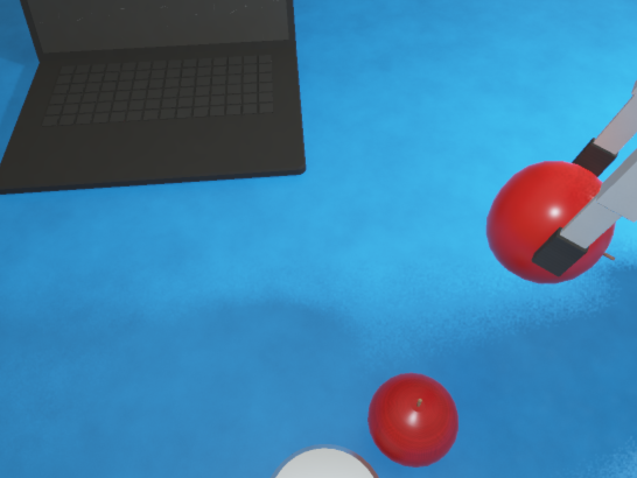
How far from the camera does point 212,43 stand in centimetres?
67.6

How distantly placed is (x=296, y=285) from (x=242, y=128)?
8.31 inches

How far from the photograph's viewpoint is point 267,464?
390 millimetres

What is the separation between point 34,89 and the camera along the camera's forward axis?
64.2cm

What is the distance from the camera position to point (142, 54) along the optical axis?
0.678 metres

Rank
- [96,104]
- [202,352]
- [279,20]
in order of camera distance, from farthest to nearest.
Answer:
[279,20] → [96,104] → [202,352]

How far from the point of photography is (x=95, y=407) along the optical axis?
0.419 meters

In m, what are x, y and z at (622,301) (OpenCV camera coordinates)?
(0.276, 0.057, 0.464)

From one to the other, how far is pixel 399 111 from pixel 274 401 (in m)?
0.374

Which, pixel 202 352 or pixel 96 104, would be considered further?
pixel 96 104

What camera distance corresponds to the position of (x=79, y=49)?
26.41 inches

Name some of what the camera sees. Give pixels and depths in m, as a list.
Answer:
- laptop (155, 79): 0.647 m

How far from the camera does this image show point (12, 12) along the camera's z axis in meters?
0.766

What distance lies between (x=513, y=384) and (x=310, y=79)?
0.435m

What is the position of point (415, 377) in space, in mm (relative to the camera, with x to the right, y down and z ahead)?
(71, 100, 373)

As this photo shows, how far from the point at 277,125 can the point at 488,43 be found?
1.062ft

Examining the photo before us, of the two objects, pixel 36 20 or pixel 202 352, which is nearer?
pixel 202 352

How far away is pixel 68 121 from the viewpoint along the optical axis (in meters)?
0.604
